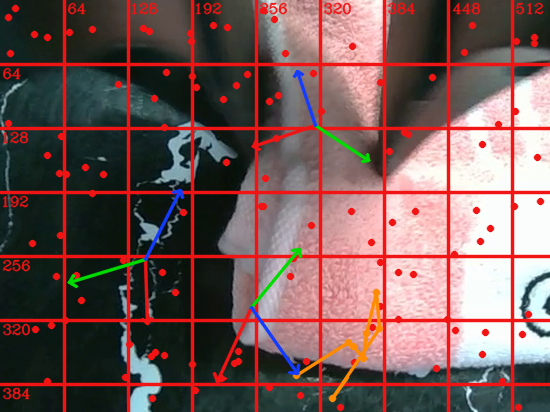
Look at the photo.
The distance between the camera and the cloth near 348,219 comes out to 12 cm.
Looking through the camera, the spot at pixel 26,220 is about 13 cm away.
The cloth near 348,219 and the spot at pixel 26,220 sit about 8 cm from each other.
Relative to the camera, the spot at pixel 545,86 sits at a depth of 17 cm.
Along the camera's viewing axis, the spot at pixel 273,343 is 12 cm out.
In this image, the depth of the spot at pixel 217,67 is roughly 8 cm.
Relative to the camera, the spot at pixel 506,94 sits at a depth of 16 cm.
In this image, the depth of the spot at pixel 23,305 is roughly 12 cm.
